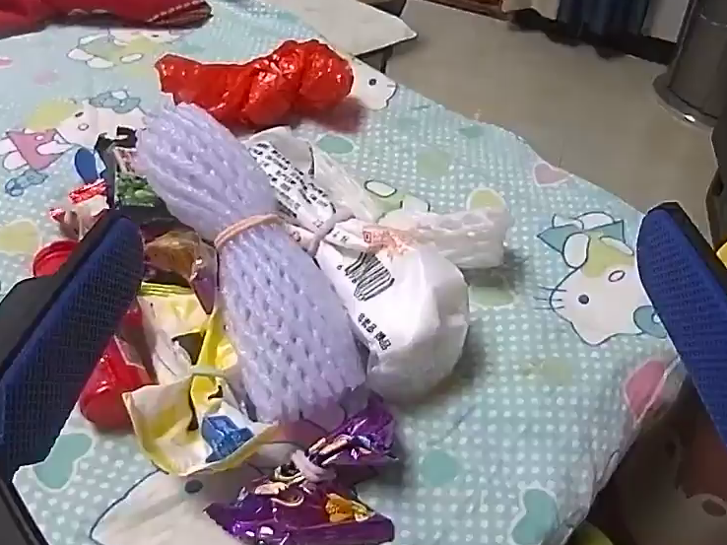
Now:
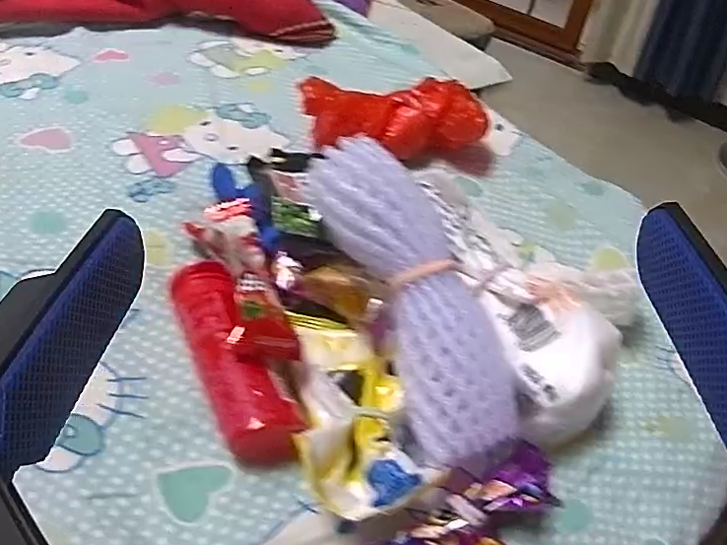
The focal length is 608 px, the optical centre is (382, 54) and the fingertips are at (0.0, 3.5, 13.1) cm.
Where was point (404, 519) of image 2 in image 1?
[249, 476]
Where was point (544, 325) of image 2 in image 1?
[381, 273]
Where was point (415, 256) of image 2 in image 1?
[232, 213]
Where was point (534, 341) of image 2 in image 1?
[371, 289]
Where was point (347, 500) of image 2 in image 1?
[188, 458]
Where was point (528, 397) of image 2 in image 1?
[365, 347]
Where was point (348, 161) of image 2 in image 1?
[165, 127]
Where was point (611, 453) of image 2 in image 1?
[480, 401]
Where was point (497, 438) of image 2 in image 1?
[334, 390]
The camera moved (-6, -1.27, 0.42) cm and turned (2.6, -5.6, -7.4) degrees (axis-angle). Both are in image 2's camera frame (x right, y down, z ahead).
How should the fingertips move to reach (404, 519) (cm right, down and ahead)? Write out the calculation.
Match in image 1: (249, 476)
Lens distortion: too large to triangulate
Depth ≈ 17.5 cm
Right of the camera ≈ 0.8 cm
Down from the camera ≈ 17.1 cm
From the fingertips = (right, down, depth) - fingertips = (0.8, 17.1, 17.5) - (0.0, 3.5, 13.1) = (0.8, 13.6, 4.4) cm
If I closed now, would that point be between the fingertips? no
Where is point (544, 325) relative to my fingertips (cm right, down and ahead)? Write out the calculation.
Match in image 1: (381, 273)
Lens distortion: too large to triangulate
Depth ≈ 24.2 cm
Right of the camera ≈ 7.1 cm
Down from the camera ≈ 11.9 cm
From the fingertips = (right, down, depth) - fingertips = (7.1, 11.9, 24.2) - (0.0, 3.5, 13.1) = (7.1, 8.4, 11.1) cm
If I closed now, would that point be between the fingertips? no
